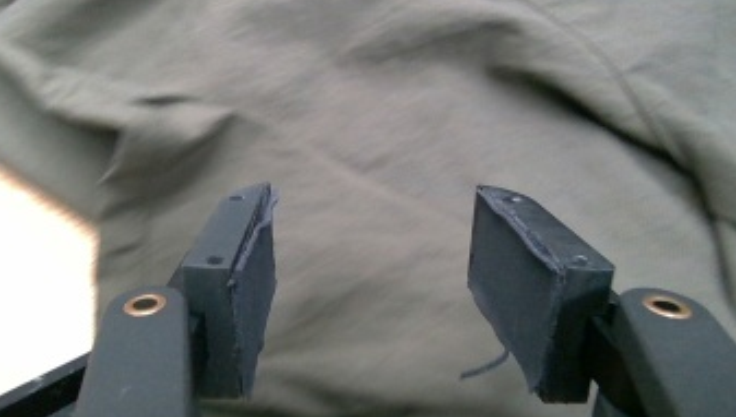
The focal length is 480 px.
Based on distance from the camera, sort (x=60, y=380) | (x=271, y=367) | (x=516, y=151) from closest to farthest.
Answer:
(x=60, y=380), (x=271, y=367), (x=516, y=151)

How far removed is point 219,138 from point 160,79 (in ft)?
0.125

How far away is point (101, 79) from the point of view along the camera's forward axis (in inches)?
6.98

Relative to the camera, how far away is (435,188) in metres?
0.170

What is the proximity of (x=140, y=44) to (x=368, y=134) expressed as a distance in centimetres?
10.3

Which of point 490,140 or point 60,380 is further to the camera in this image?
point 490,140

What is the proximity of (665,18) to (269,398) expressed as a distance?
0.764 ft

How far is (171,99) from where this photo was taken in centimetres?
17.4

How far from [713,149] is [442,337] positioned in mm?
132

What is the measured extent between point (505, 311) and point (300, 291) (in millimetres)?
71

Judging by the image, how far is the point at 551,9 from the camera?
8.70 inches

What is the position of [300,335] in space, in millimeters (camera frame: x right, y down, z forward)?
(-20, 37, 138)

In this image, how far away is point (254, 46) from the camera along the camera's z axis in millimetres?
190

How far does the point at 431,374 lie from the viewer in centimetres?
13.9

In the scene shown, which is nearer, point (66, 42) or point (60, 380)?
point (60, 380)

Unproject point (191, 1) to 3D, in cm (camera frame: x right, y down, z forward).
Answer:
(-7.8, -9.2, 20.1)

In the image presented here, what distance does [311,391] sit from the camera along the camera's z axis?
133mm

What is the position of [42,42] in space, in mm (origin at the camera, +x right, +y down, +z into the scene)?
(-132, -68, 180)

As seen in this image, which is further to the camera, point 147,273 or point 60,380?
point 147,273

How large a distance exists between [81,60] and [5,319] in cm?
10.6

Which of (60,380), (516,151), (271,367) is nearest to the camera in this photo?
(60,380)

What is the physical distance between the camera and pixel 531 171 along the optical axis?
7.02 inches

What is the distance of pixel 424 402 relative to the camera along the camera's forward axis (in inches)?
5.36
